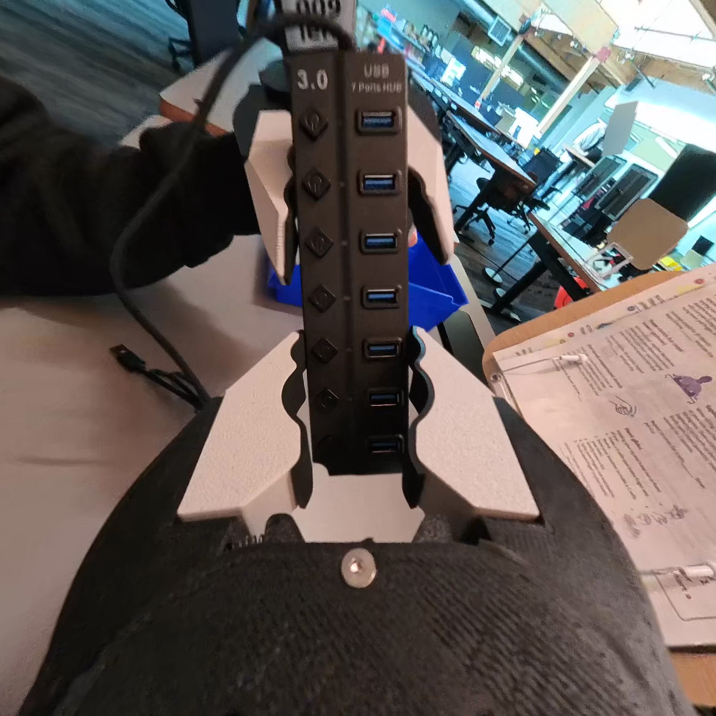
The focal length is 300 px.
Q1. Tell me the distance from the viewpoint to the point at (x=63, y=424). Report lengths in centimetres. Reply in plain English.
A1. That's 23.7 cm.

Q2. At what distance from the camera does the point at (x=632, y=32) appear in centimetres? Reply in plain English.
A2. 454.5 cm, roughly.

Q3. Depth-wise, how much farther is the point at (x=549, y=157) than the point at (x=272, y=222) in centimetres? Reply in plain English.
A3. Something like 328.5 cm.

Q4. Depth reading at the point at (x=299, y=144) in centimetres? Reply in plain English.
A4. Roughly 12.0 cm from the viewpoint.

